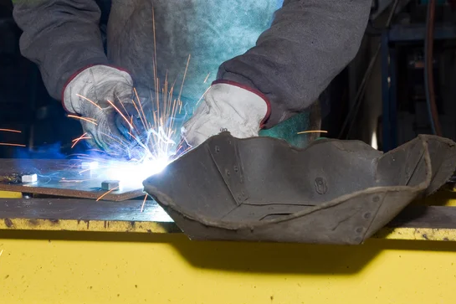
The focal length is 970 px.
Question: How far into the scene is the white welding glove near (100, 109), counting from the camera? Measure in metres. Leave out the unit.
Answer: 1.70

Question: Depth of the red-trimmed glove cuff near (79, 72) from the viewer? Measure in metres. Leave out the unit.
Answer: 1.75

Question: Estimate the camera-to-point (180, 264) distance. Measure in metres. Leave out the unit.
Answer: 1.32

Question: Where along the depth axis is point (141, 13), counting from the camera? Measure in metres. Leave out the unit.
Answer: 1.82

